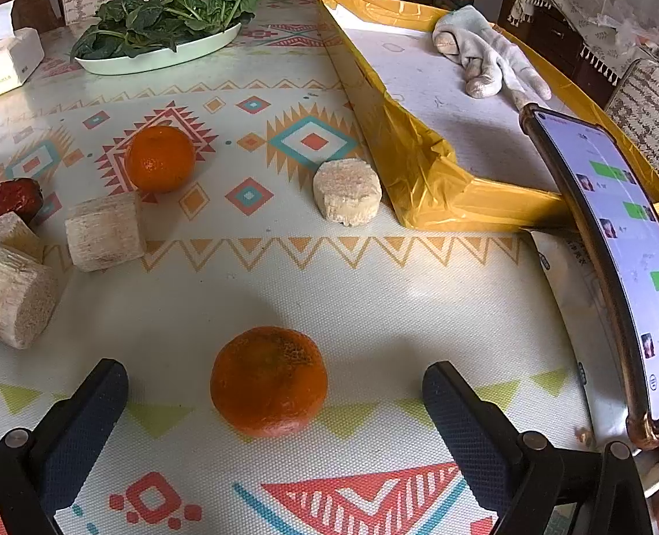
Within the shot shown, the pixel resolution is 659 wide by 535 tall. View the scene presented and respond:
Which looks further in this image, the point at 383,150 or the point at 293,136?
the point at 293,136

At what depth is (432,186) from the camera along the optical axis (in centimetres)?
13.2

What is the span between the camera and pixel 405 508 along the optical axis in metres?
0.093

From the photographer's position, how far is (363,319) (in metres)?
0.131

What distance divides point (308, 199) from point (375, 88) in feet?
0.212

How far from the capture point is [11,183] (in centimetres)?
11.6

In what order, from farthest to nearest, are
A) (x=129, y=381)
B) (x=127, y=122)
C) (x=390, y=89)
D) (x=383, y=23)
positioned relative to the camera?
(x=383, y=23)
(x=390, y=89)
(x=127, y=122)
(x=129, y=381)

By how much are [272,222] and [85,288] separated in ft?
0.284

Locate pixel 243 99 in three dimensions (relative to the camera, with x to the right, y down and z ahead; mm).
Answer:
(-55, -113, 214)

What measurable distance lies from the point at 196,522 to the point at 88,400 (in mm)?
50

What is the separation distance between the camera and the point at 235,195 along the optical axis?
16.0 centimetres

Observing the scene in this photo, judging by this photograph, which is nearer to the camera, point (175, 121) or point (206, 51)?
point (175, 121)

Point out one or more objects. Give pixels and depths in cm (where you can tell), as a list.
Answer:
- lone tangerine (269, 381): 8.5 cm
- phone (627, 267)

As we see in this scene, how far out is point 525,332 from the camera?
136mm

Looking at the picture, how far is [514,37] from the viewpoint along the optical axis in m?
0.300

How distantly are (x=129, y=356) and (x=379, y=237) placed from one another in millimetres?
113

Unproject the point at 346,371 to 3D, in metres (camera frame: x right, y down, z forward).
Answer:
(0.006, 0.036, 0.118)

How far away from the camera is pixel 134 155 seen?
13.6cm
